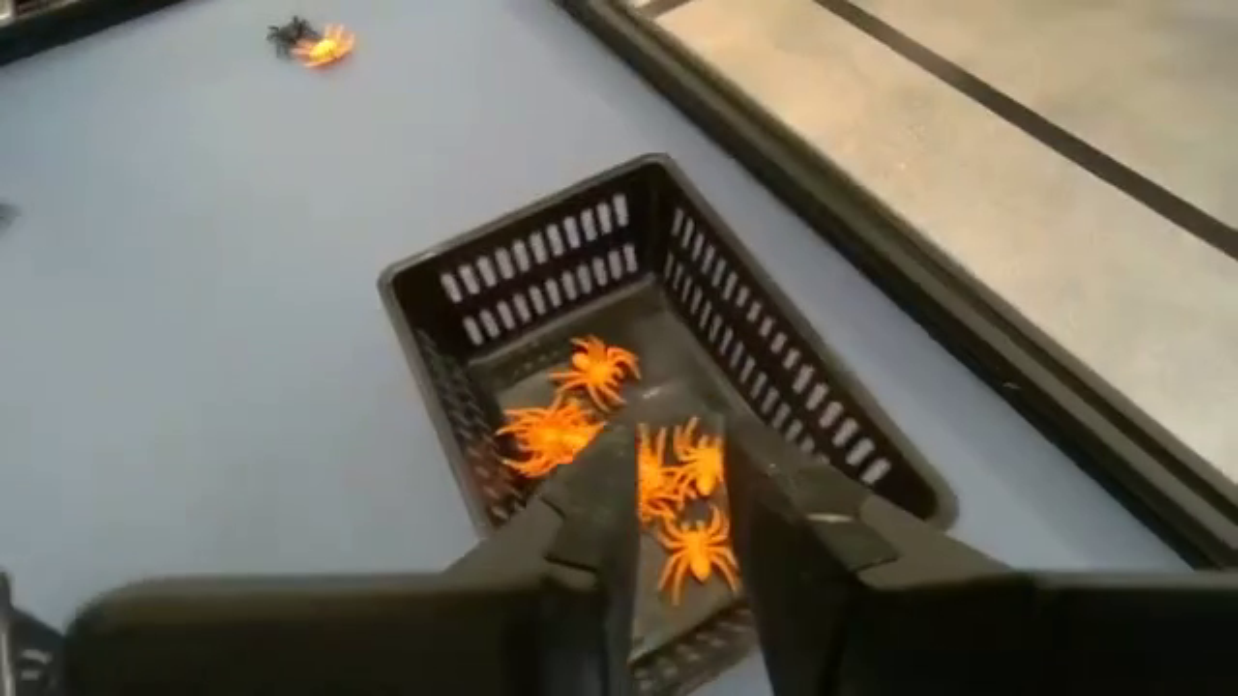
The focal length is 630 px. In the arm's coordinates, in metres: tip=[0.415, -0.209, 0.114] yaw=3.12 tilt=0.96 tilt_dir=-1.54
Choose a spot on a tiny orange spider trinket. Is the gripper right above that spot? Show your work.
Tiny orange spider trinket: at (600, 360)
Spot straight below the gripper: (677, 594)
Gap right in the picture ≈ -0.024 m
Gap up in the picture ≈ 0.085 m
Picture right, in the arm's axes = (cos(yaw), sin(yaw)) = (cos(3.12), sin(3.12)) = (-1.000, 0.022)
Picture up, in the arm's axes = (-sin(yaw), cos(yaw)) = (-0.022, -1.000)
Move = gap right × picture right + gap up × picture up = -0.024 × (-1.000, 0.022) + 0.085 × (-0.022, -1.000) = (0.022, -0.086) m
Goal = tip + move = (0.415, -0.209) + (0.022, -0.086) = (0.437, -0.295) m
Distance to move = √(0.022² + (-0.086)²) = 0.089 m
Lined up (within 0.02 m)? 0.089 ≥ 0.02, so no
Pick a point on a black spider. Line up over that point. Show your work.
Black spider: at (285, 35)
Spot straight below the gripper: (677, 594)
Gap right in the picture ≈ -0.215 m
Gap up in the picture ≈ 0.314 m
Picture right, in the arm's axes = (cos(yaw), sin(yaw)) = (cos(3.12), sin(3.12)) = (-1.000, 0.022)
Picture up, in the arm's axes = (-sin(yaw), cos(yaw)) = (-0.022, -1.000)
Move = gap right × picture right + gap up × picture up = -0.215 × (-1.000, 0.022) + 0.314 × (-0.022, -1.000) = (0.208, -0.319) m
Goal = tip + move = (0.415, -0.209) + (0.208, -0.319) = (0.623, -0.528) m
Distance to move = √(0.208² + (-0.319)²) = 0.381 m
Lined up before the move (within 0.02 m)? 0.381 ≥ 0.02, so no
